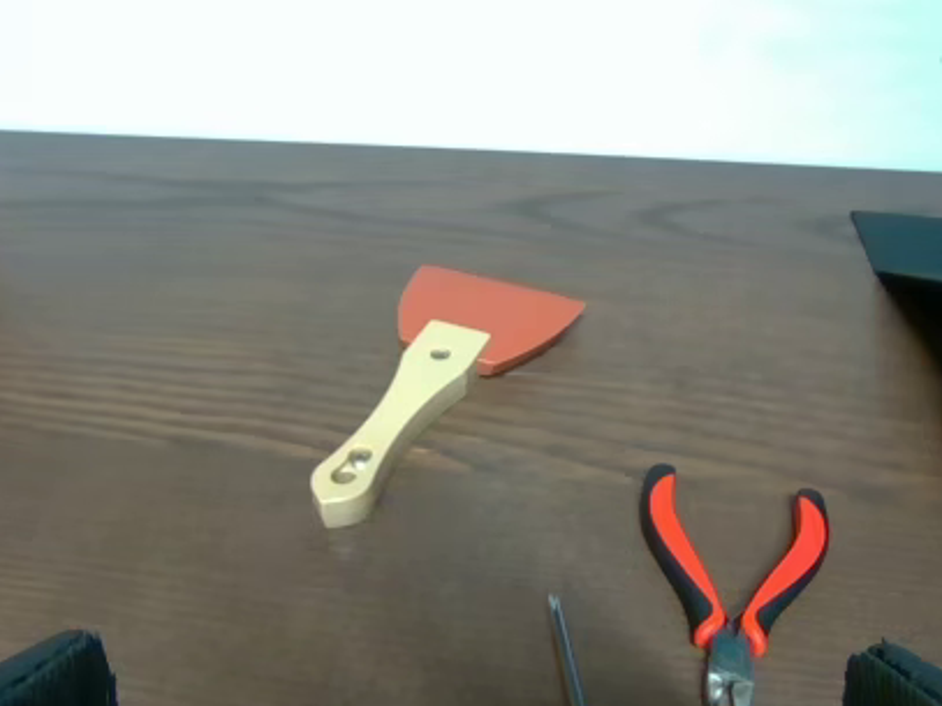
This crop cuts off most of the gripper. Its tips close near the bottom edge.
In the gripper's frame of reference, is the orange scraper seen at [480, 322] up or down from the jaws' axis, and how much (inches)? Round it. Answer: down: 2 in
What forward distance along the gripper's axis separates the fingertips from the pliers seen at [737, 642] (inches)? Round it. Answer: approx. 5 in
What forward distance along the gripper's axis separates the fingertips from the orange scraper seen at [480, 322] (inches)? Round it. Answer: approx. 12 in
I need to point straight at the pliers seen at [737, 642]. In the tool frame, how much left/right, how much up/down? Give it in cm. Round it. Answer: right: 9 cm and down: 11 cm
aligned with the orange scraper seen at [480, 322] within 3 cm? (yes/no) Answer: no
